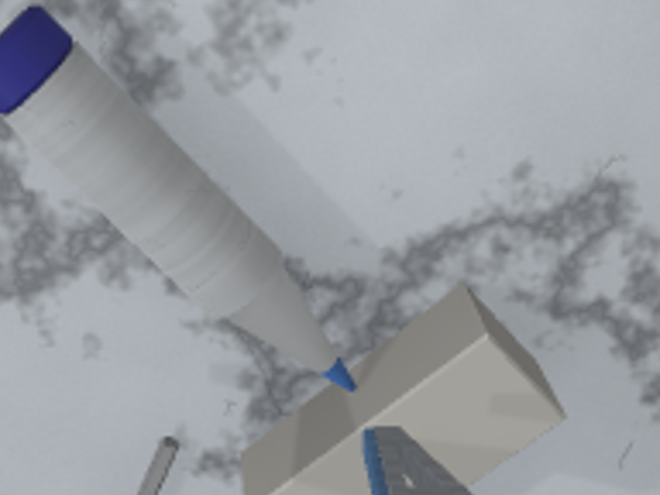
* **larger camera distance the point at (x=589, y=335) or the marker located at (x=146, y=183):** the point at (x=589, y=335)
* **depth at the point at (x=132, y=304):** 201mm
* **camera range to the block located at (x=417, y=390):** 192mm
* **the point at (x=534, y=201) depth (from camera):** 201mm
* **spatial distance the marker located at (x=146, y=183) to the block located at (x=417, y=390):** 59mm
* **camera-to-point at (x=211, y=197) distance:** 180mm
